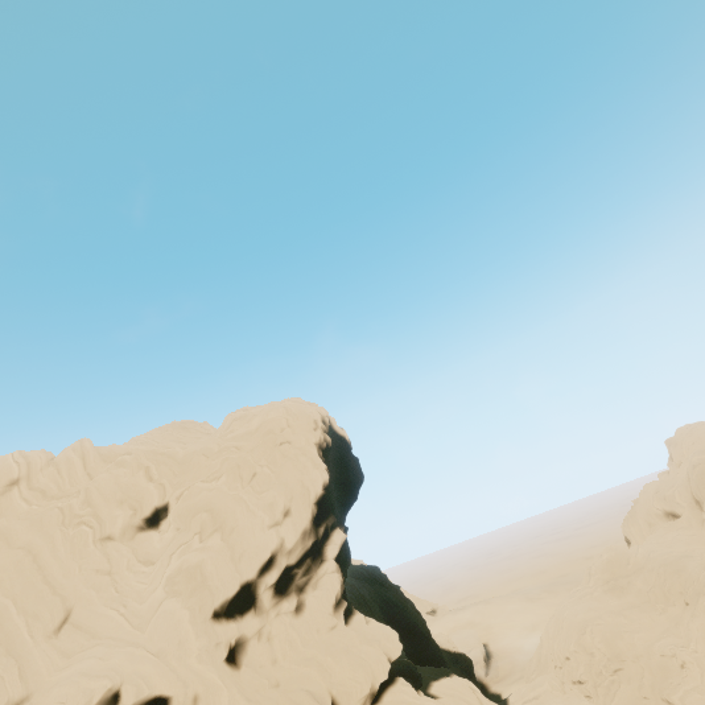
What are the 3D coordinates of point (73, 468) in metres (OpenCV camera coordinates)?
(-24.20, 10.07, 35.90)

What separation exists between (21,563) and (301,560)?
18590mm

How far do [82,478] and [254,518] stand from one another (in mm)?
17720

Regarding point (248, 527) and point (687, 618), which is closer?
point (248, 527)

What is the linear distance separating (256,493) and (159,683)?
1111 centimetres

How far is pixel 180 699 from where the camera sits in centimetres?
2243

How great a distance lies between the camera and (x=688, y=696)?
54.4 meters

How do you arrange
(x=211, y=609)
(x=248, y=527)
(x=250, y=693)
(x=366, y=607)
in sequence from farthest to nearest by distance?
(x=366, y=607) → (x=248, y=527) → (x=211, y=609) → (x=250, y=693)

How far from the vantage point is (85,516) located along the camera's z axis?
101 ft

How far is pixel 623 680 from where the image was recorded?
59.6m

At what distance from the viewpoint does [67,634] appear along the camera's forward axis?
25.4m

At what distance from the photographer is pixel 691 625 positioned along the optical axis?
57.4 metres

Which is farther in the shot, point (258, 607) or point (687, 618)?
point (687, 618)

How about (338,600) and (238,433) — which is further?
(238,433)

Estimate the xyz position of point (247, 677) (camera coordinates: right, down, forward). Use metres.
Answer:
(-5.96, 18.14, 24.24)

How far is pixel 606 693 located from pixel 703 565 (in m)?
21.5

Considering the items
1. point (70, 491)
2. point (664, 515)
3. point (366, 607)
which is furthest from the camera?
point (664, 515)

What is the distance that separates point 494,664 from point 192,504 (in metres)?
78.3

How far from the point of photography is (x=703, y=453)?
75.7 meters

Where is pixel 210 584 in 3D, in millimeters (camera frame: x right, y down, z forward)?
(-8642, 13964, 25759)

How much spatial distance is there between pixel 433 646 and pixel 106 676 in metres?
42.5

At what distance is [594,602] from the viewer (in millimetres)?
66274

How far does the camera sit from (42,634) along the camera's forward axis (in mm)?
24773
